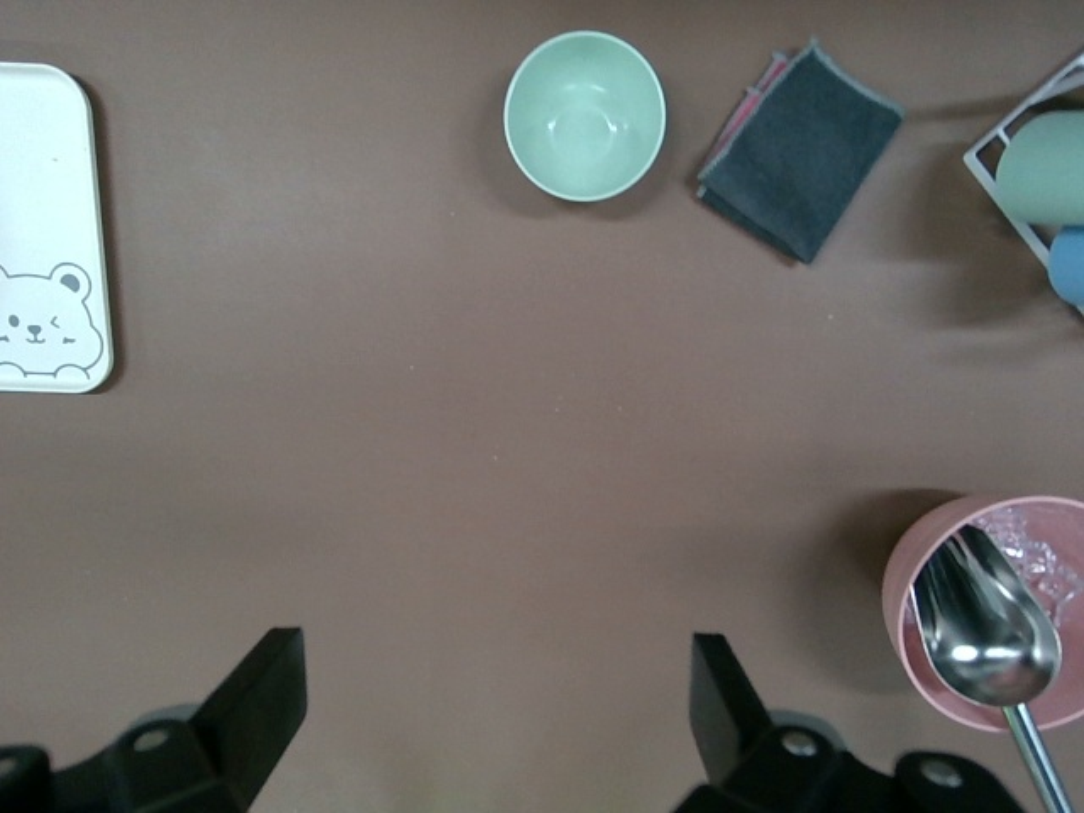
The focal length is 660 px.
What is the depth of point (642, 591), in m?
0.610
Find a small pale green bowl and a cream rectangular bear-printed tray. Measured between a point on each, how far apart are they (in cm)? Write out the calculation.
Small pale green bowl: at (585, 105), depth ≈ 52.4 cm
Cream rectangular bear-printed tray: at (55, 297), depth ≈ 56.2 cm
Offset in the image plane ≈ 48.0 cm
Depth offset = 56.2 − 52.4 = 3.8 cm
Straight-line distance = √(offset in the image plane² + depth offset²) = √(48.0² + 3.8²) = 48.2 cm
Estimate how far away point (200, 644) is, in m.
0.622
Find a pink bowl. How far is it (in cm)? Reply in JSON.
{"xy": [1056, 517], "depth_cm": 53.9}
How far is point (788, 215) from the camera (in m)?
0.533
